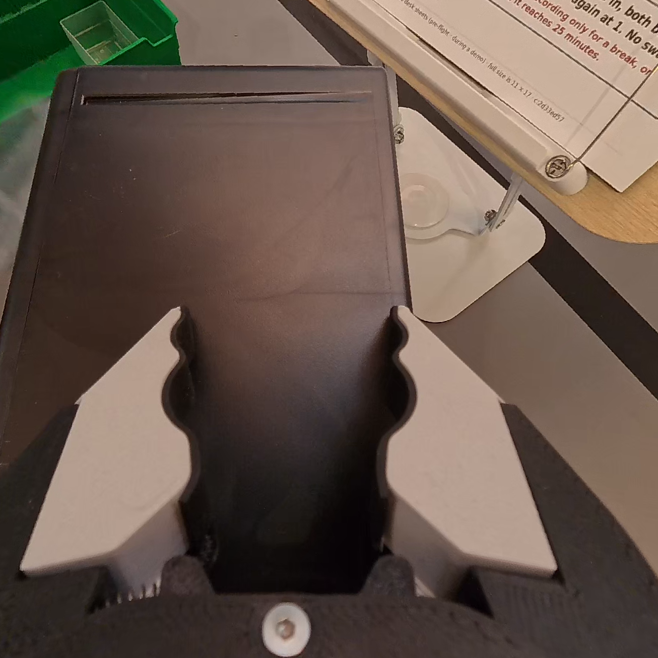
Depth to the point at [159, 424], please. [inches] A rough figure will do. 3 in
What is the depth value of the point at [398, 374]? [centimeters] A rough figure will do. 10 cm
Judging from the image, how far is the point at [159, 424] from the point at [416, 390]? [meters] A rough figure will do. 0.06 m
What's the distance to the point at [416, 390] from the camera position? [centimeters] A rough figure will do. 10 cm
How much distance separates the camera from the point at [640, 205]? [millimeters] 239 mm
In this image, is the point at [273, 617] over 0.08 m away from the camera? no
